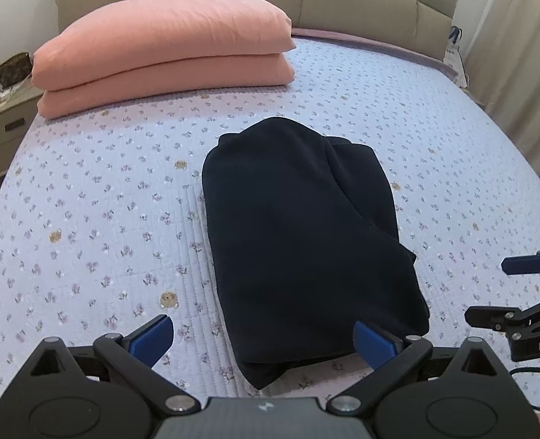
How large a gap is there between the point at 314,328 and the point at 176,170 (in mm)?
285

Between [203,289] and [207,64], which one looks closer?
[203,289]

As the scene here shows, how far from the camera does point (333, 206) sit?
30.2 cm

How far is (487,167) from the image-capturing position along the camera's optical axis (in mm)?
579

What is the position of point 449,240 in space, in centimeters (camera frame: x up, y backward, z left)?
(-2.5, -38.4, -28.6)

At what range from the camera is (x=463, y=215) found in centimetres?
43.5

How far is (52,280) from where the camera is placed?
25.7 centimetres

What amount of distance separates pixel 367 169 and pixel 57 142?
1.748ft

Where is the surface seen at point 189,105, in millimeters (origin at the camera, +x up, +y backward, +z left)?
(223, -498, 153)

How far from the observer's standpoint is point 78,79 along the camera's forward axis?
1.283 feet

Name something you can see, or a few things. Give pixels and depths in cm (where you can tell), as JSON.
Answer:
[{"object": "dark navy garment", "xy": [302, 241]}, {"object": "floral quilted bedspread", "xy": [86, 218], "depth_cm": 31.8}]

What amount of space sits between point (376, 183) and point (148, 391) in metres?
0.354

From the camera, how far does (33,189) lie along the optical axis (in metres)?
0.331

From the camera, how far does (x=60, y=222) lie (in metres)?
0.306

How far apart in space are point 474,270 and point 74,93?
0.772 m

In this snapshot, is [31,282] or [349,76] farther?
[349,76]

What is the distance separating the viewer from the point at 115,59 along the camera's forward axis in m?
0.395

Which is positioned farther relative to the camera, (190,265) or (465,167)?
(465,167)
